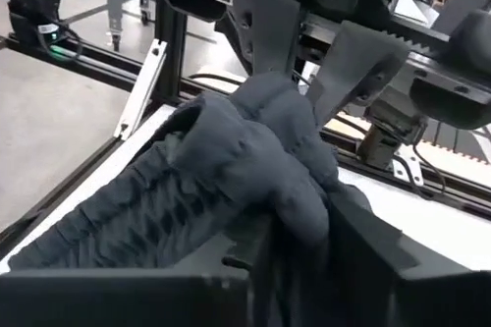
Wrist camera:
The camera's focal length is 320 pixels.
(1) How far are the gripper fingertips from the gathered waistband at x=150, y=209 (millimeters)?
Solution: Approx. 49 millimetres
